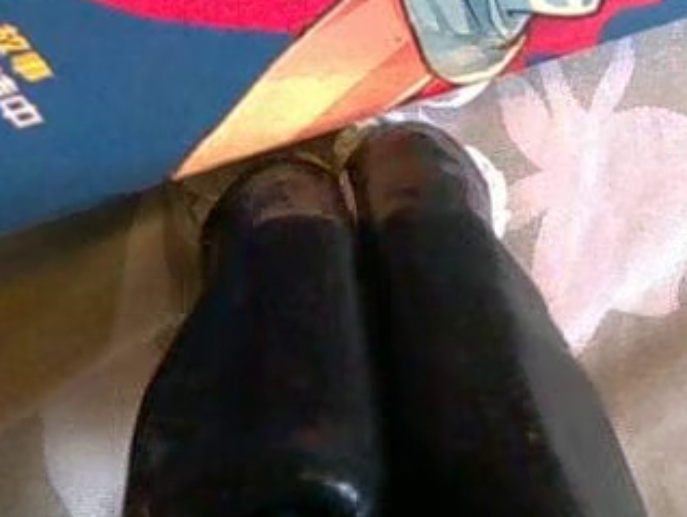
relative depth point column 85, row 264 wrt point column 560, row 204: -22 mm
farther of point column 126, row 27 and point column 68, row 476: point column 68, row 476
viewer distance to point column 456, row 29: 88 mm
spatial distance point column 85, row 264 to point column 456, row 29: 47 mm
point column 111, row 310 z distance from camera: 99 mm
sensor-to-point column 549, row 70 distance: 109 mm
